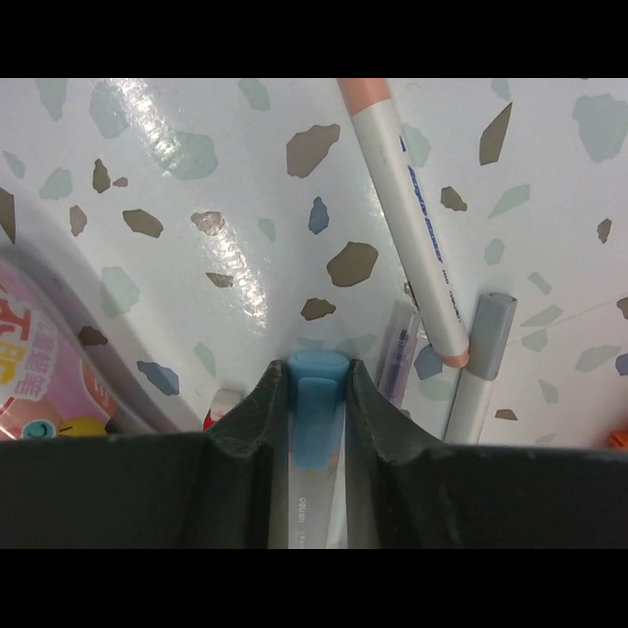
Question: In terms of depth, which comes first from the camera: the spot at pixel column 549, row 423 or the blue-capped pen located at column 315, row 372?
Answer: the blue-capped pen located at column 315, row 372

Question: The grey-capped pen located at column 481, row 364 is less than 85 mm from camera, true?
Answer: no

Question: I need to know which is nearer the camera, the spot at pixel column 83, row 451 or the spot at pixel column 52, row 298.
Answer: the spot at pixel column 83, row 451

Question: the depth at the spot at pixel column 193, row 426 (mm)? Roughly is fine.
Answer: around 163 mm

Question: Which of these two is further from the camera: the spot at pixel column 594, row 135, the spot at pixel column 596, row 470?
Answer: the spot at pixel column 594, row 135

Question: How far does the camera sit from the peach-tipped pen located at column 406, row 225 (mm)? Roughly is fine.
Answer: around 131 mm

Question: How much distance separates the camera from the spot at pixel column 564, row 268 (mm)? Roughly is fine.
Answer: around 137 mm

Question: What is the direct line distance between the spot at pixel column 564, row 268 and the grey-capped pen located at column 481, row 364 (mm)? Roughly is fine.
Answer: around 45 mm

